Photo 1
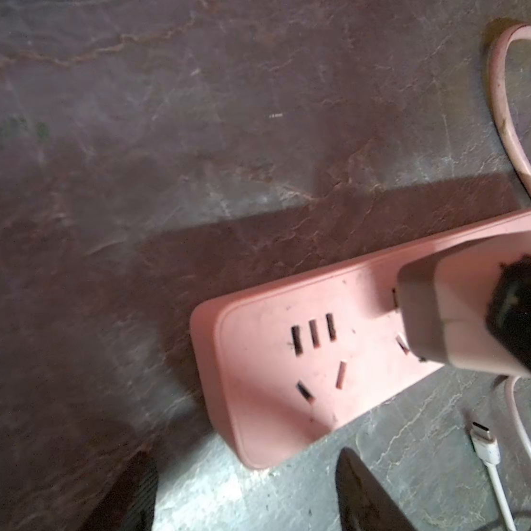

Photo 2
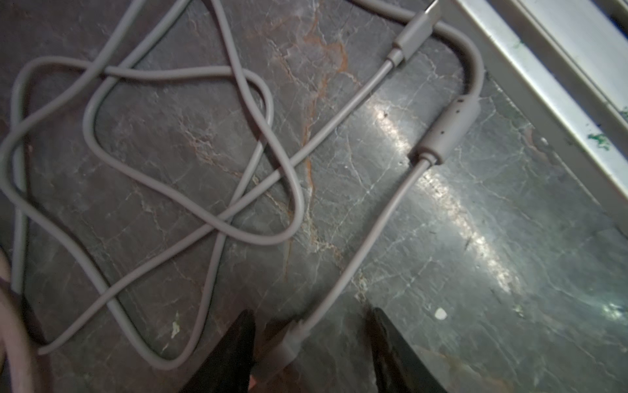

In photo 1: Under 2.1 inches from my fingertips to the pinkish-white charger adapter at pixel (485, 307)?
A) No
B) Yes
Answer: A
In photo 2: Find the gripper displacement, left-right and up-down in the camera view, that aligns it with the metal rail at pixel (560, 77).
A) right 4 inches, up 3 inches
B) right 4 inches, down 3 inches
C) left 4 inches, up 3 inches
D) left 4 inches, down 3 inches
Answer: A
